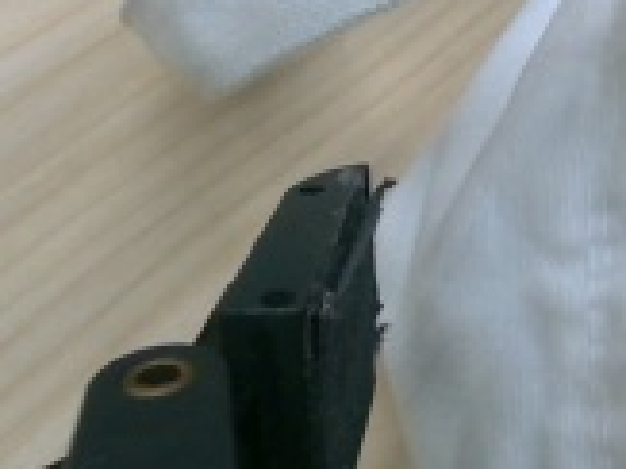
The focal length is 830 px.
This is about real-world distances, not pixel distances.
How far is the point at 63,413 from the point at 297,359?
0.11 metres

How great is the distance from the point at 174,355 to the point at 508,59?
14.3 centimetres

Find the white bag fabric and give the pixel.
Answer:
(593, 286)

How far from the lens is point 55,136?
20.2cm

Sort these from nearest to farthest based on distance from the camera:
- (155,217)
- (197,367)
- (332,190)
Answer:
(197,367) → (332,190) → (155,217)

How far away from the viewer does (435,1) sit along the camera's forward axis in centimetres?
21.5

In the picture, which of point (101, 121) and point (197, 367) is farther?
point (101, 121)

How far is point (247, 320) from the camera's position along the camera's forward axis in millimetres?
77

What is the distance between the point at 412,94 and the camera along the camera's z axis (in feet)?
0.66

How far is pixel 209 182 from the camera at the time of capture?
195 mm

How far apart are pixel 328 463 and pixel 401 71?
0.14 m

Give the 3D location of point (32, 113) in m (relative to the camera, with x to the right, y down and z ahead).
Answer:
(-0.063, -0.028, 0.205)

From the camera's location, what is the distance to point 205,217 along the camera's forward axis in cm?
19.1

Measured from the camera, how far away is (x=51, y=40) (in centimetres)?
21.4

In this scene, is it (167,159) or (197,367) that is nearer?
(197,367)

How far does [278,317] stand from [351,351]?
13 millimetres

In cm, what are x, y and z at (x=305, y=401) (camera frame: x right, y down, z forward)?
(0.0, 1.5, 7.7)

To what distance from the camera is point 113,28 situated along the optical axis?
21.5cm
